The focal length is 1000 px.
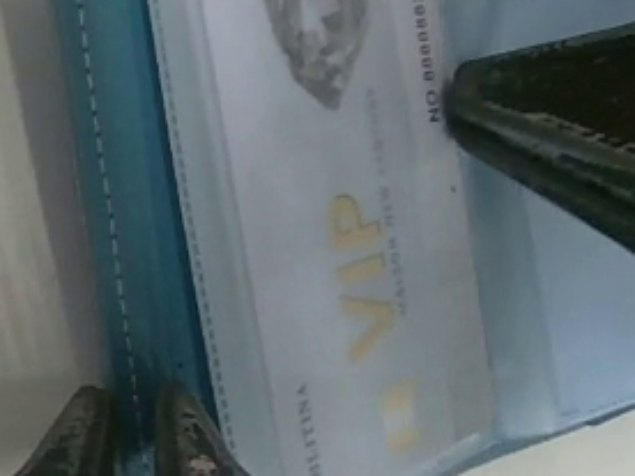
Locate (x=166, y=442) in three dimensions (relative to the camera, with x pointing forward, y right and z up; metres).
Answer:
(0.115, -0.018, -0.024)

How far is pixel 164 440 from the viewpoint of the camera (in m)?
0.117

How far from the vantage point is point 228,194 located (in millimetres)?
148

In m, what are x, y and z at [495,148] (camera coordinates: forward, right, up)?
(0.174, 0.028, 0.015)

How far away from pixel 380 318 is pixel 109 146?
5.6cm

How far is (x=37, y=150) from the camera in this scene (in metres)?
0.143

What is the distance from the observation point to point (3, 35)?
140 millimetres

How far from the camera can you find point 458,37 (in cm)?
18.5

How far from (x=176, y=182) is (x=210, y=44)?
0.068 feet

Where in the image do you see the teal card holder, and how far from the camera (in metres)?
[95, 123], 0.140 metres

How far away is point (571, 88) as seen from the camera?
0.554 feet

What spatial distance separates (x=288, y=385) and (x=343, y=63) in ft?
0.171

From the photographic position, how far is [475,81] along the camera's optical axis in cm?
17.7

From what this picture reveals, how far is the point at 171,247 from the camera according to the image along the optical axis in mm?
144
